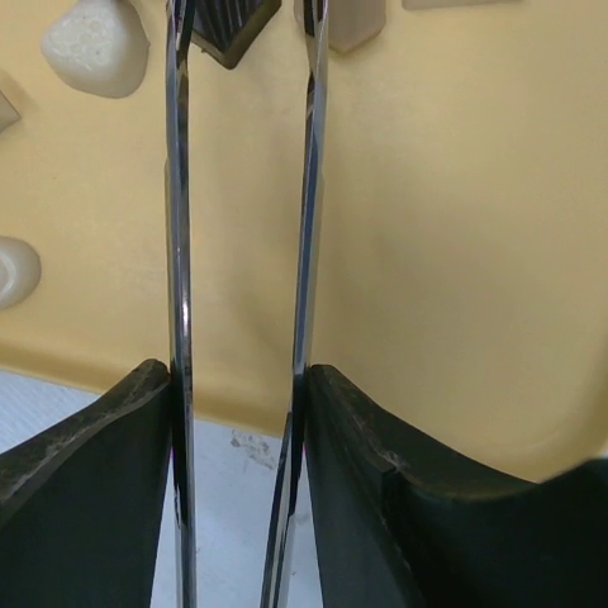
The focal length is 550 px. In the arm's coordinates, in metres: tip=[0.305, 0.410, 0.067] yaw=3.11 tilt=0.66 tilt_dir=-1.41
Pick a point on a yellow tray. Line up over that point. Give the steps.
Yellow tray: pixel (537, 127)
Going straight down, the gripper lands at: (258, 322)
Error right in the image: about 0.087 m
Error up in the image: about 0.067 m
Image right, in the arm's axes = (cos(yaw), sin(yaw)) = (cos(3.11), sin(3.11)) = (-1.000, 0.032)
Image up, in the arm's axes = (-sin(yaw), cos(yaw)) = (-0.032, -1.000)
Move = error right * image right + error up * image up = 0.087 * (-1.000, 0.032) + 0.067 * (-0.032, -1.000) = (-0.089, -0.064) m
Target = tip + move = (0.305, 0.410) + (-0.089, -0.064) = (0.216, 0.346) m
Length of the move = sqrt((-0.089)^2 + (-0.064)^2) = 0.110 m
Lined up before moving (within 0.02 m)? 0.110 >= 0.02, so no
